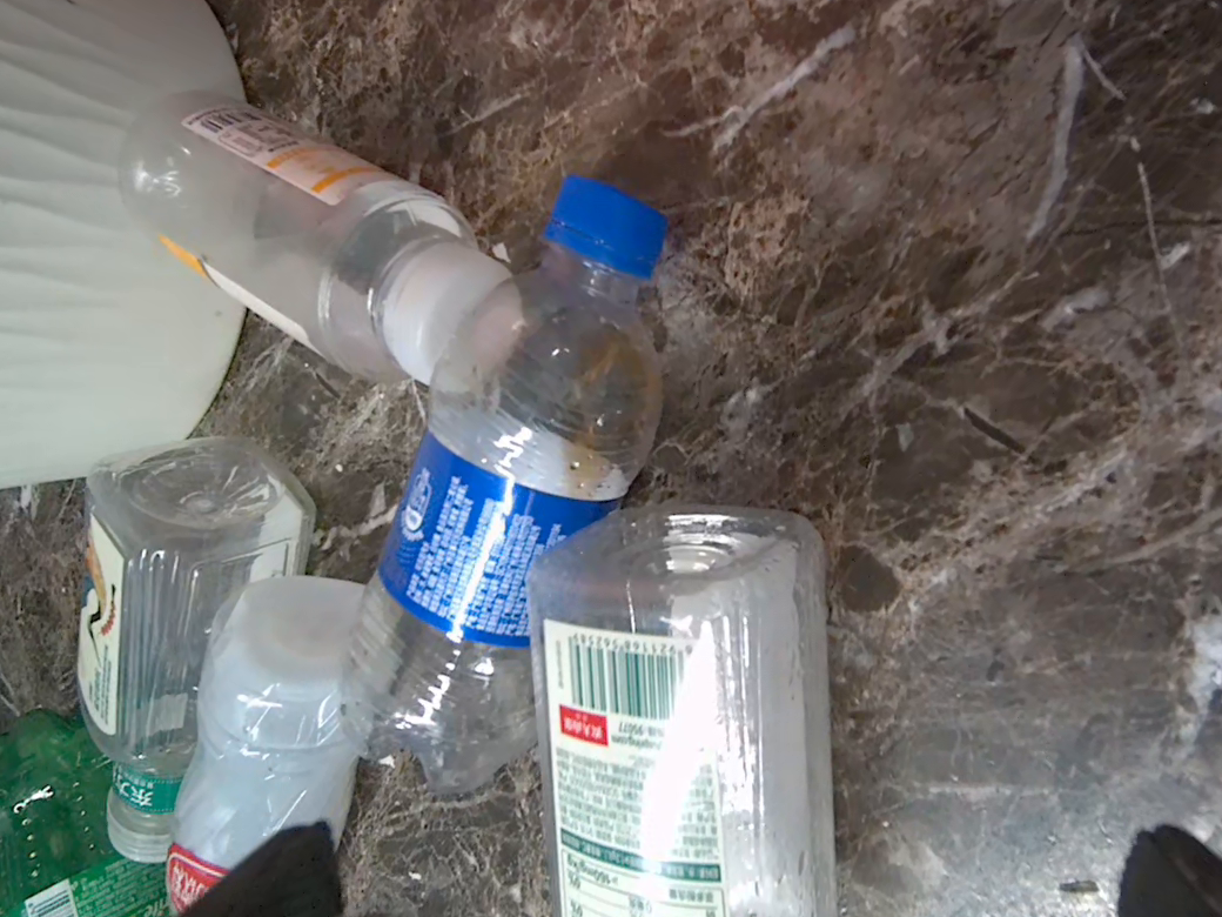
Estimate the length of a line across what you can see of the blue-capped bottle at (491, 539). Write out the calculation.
True span ≈ 14.4 cm
Edges: (409, 750), (627, 196)
Apparent span = √((627 − 409)² + (750 − 196)²) = 595 px
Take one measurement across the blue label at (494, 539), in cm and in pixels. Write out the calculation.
True span ≈ 4.1 cm
Edges: (458, 639), (516, 482)
Apparent span = √((516 − 458)² + (639 − 482)²) = 167 px
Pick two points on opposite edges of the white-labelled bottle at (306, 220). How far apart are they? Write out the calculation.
True span ≈ 5.3 cm
Edges: (250, 309), (349, 154)
Apparent span = √((349 − 250)² + (309 − 154)²) = 184 px
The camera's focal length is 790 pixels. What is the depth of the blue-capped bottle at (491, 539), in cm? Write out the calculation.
Depth = focal length × true span / apparent span = 790 × 14.4 / 595 = 19.1 cm
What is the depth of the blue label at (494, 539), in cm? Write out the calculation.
Depth = focal length × true span / apparent span = 790 × 4.1 / 167 = 19.4 cm
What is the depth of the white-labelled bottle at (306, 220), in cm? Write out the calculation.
Depth = focal length × true span / apparent span = 790 × 5.3 / 184 = 22.8 cm
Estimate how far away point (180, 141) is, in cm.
25.5
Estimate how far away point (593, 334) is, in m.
0.200
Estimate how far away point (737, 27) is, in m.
0.221
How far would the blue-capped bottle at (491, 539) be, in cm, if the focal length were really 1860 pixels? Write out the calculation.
Depth = focal length × true span / apparent span = 1860 × 14.4 / 595 = 45.0 cm
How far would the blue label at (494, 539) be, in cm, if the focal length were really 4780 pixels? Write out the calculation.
Depth = focal length × true span / apparent span = 4780 × 4.1 / 167 = 117.4 cm
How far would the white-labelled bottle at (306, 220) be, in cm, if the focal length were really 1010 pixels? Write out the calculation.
Depth = focal length × true span / apparent span = 1010 × 5.3 / 184 = 29.1 cm
